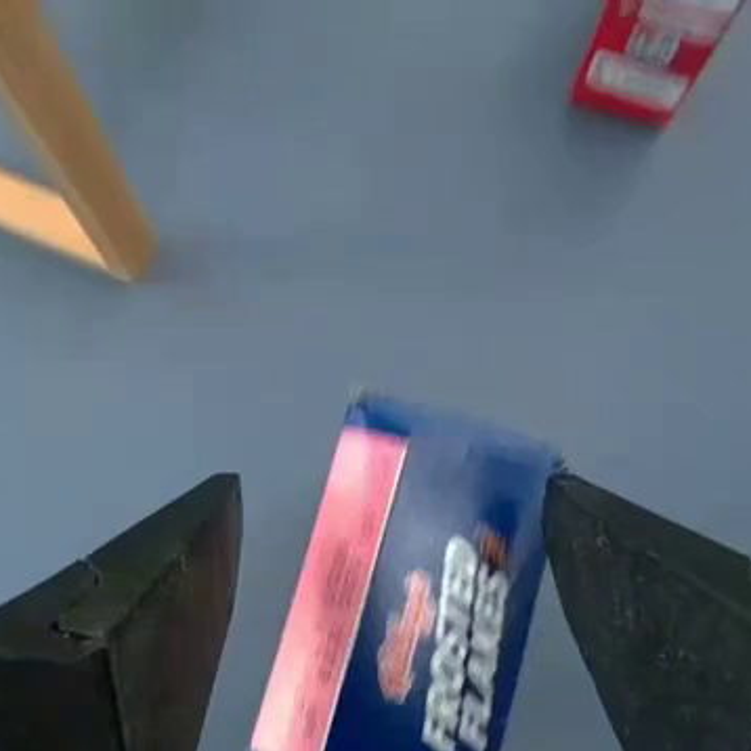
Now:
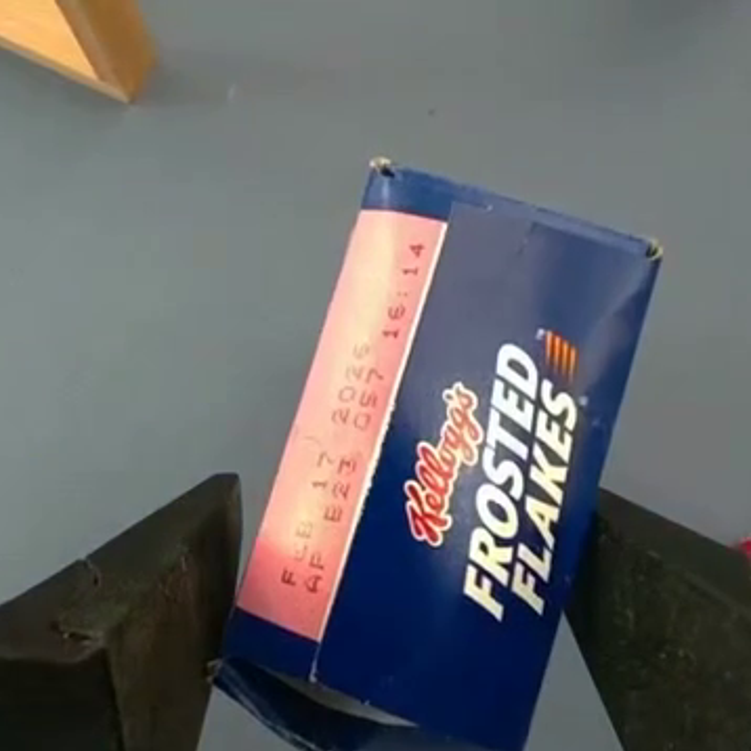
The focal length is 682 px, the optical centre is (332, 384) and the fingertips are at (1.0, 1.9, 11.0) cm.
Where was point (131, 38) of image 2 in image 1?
[134, 231]
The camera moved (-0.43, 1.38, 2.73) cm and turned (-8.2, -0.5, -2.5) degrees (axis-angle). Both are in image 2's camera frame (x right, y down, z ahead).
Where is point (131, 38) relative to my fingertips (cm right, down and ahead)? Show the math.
In image 1: (134, 231)
Lens distortion: small
Corrected for the turn = (134, 231) rotated by (8.2, 0.5, 2.5) degrees = (141, 116)
Shift in y = 116 − 38 = 78 px
Pixels from centre = 116 − 384 = -268 px
Depth = (focal length × move down − pixels from centre × move ahead) ÷ shift = (682 × 1.38 − (-268) × 2.73) ÷ 78 = (941.16 − (-731.64)) ÷ 78 = 1672.8 ÷ 78 = 21.4 cm
Right of the camera ≈ -6.4 cm
Down from the camera ≈ -11.0 cm
From the fingertips = (right, down, depth) − fingertips = (-6.4, -11.0, 21.4) − (1.0, 1.9, 11.0) = (-7.4, -12.9, 10.4) cm
Between the fingers? no
